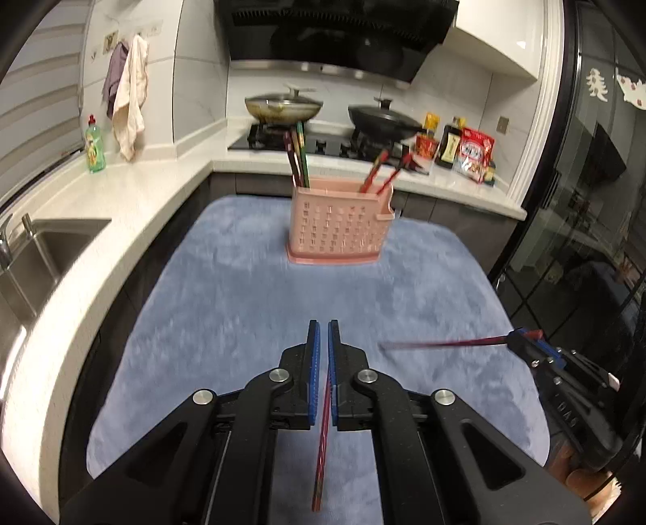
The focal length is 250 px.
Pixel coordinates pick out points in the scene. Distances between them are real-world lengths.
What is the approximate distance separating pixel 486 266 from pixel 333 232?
106.6cm

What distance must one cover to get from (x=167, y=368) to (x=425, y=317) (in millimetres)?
414

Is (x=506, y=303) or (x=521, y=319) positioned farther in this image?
(x=506, y=303)

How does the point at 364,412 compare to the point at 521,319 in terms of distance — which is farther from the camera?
the point at 521,319

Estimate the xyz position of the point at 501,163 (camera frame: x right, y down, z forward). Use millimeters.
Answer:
(953, -528, 1005)

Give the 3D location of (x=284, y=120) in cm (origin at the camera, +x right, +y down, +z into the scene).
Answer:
(-15.0, -53.3, 81.7)

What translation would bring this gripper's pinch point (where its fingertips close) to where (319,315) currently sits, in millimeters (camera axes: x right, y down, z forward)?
(-7, 47, 245)

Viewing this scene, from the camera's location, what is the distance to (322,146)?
843 millimetres

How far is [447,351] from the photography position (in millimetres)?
352

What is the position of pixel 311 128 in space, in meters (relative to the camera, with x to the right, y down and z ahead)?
(-0.067, -0.692, 1.152)

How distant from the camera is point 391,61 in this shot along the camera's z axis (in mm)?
844

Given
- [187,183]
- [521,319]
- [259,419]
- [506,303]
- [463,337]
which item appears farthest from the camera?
[506,303]

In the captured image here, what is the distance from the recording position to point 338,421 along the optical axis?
67mm

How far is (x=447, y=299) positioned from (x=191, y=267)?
0.492 m

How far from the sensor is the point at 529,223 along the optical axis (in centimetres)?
92.6

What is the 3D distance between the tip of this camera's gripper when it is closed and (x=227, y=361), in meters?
0.224

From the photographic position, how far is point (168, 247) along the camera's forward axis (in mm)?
506

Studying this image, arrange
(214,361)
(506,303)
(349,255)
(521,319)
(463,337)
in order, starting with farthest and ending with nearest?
1. (506,303)
2. (521,319)
3. (349,255)
4. (463,337)
5. (214,361)

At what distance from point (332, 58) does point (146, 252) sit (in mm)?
1100

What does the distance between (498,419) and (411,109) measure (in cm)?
139.4

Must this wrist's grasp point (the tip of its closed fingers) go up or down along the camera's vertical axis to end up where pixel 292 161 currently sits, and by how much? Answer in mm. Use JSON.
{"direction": "up", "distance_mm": 177}

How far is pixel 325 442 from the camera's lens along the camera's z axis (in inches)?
9.05

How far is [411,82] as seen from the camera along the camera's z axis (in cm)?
94.9

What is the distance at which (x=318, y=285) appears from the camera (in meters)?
0.427

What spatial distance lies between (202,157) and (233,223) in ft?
1.184

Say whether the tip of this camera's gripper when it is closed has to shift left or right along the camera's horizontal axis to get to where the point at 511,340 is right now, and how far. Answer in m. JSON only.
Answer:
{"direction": "right", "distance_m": 0.159}

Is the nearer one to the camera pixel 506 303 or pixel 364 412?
pixel 364 412
